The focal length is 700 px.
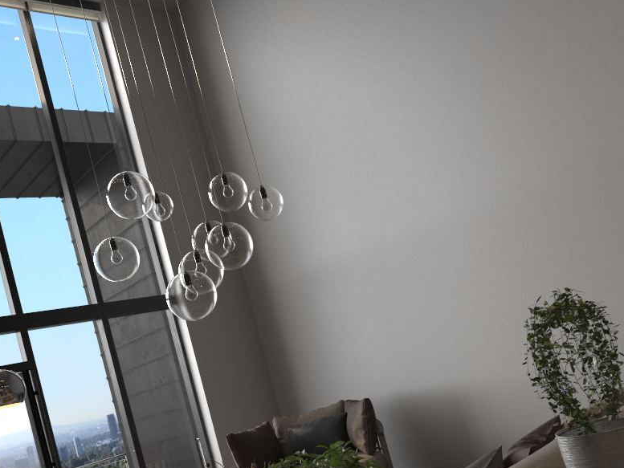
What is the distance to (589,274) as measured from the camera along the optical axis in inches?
214

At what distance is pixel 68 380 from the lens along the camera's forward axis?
6.91 metres

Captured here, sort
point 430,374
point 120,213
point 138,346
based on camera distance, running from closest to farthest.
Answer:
point 120,213 < point 430,374 < point 138,346

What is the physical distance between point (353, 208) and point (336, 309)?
3.54ft

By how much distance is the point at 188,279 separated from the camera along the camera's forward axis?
3.22m

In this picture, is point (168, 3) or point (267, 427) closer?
point (267, 427)

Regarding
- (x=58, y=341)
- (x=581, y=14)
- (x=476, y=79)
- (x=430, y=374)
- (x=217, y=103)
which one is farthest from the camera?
(x=217, y=103)

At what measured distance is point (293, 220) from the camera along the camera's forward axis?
25.6 ft

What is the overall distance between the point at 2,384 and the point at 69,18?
574cm

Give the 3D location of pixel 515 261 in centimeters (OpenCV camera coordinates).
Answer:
(168, 23, 588)

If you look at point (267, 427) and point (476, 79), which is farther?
point (267, 427)

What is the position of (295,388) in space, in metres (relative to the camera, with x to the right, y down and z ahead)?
(-0.18, 1.77, 7.93)

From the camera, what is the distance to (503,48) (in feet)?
19.4

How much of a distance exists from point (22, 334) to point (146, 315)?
1.44 m

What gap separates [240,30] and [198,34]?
2.61ft

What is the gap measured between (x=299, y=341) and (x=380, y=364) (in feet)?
3.92

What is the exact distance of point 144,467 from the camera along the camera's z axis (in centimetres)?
699

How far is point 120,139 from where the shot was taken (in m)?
8.32

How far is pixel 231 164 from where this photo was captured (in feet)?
27.9

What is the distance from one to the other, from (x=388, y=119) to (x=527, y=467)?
5131 millimetres

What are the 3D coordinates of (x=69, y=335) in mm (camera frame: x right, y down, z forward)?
(-2479, 1035, 7081)

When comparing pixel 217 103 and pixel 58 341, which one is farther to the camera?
pixel 217 103

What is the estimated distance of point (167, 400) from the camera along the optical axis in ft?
24.8
